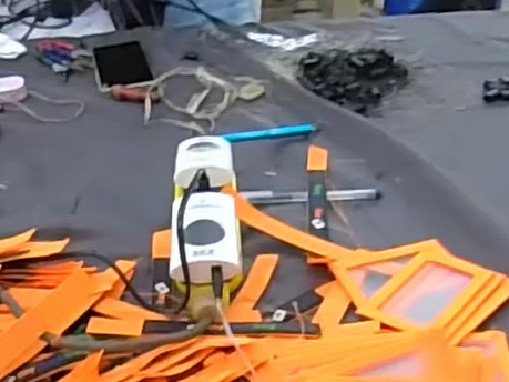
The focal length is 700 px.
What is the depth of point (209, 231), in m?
0.562
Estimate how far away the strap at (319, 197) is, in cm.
68.0
